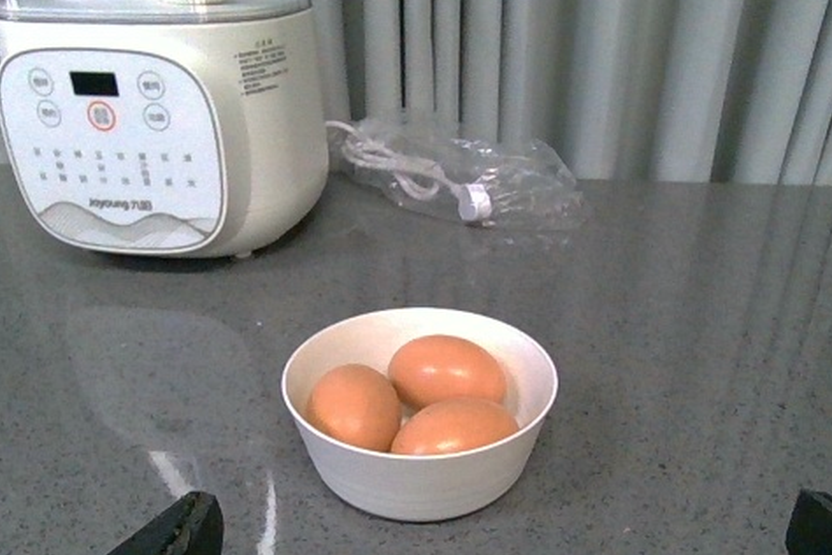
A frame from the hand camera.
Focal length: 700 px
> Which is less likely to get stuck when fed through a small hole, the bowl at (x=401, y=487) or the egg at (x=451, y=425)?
the egg
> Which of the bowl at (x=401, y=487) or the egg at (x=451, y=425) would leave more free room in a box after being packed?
the egg
